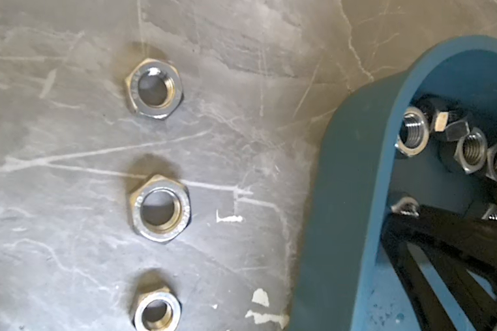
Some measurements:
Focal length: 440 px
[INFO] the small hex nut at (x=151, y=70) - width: 22 mm
